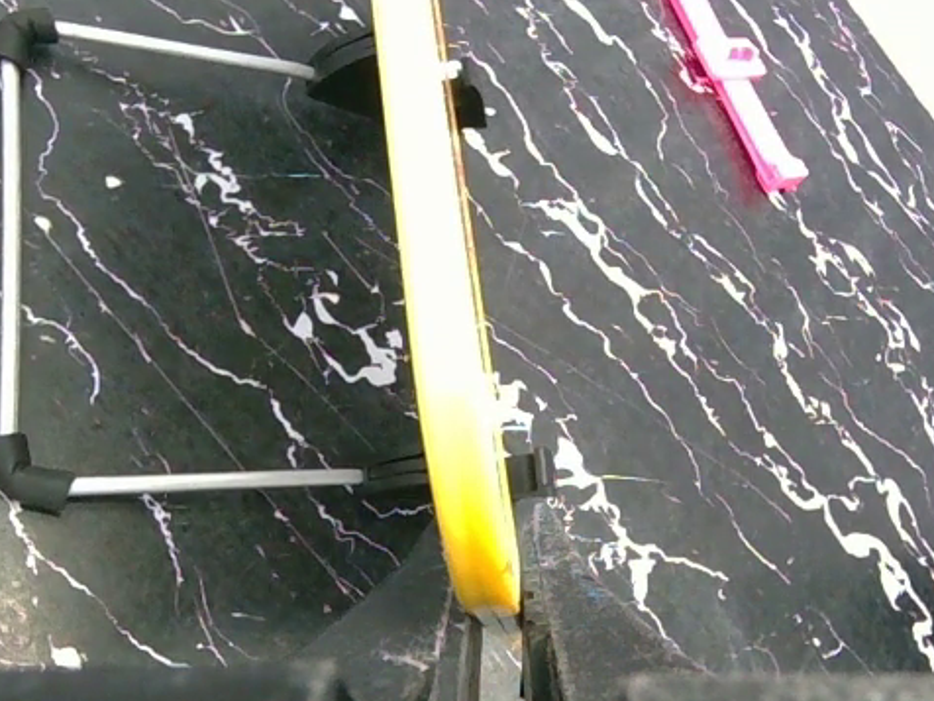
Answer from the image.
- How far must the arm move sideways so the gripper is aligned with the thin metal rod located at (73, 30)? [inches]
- Left: 5.6 in
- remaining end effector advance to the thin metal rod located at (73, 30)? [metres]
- Around 0.190 m
